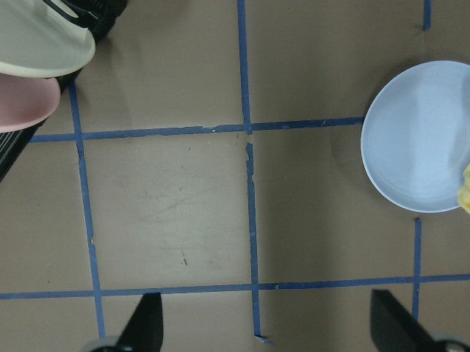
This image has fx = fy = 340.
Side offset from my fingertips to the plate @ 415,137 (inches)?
right by 9.2
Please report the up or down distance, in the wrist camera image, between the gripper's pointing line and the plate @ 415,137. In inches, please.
up by 3.0
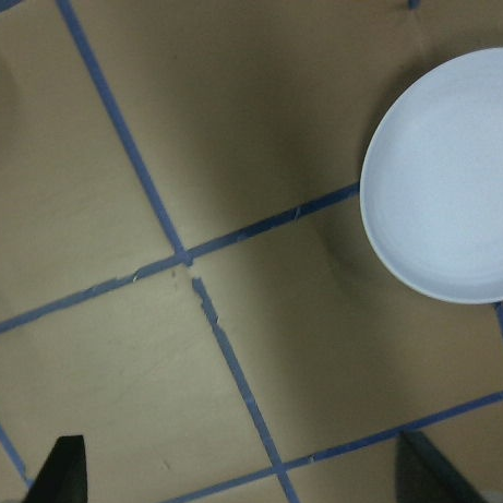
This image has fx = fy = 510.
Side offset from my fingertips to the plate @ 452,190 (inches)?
right by 8.4
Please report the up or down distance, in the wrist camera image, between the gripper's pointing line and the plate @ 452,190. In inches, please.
up by 3.5
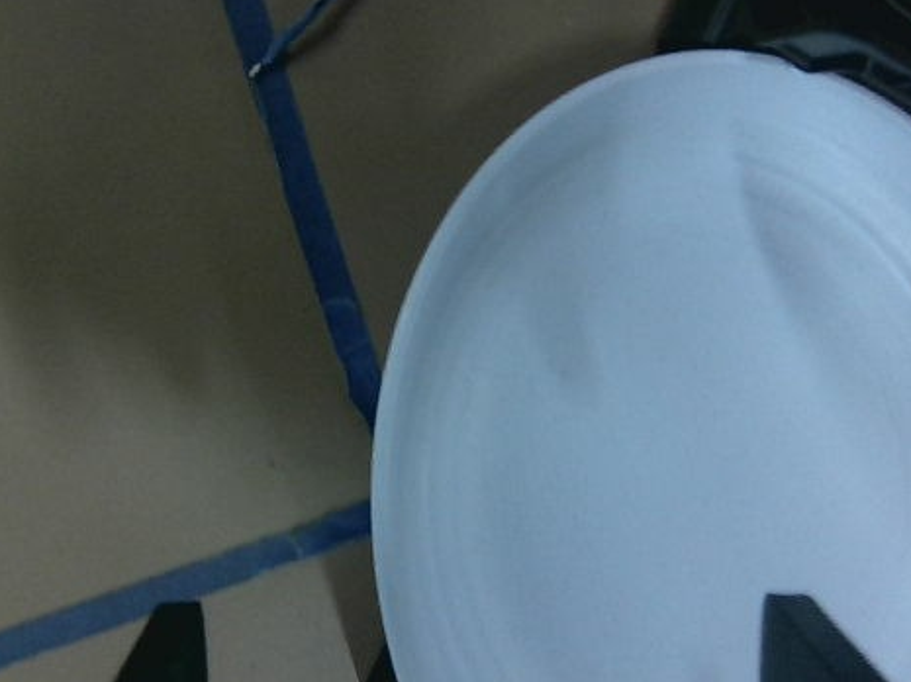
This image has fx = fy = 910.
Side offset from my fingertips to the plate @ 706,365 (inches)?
right by 2.6
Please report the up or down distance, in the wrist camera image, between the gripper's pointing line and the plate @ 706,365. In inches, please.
up by 1.2
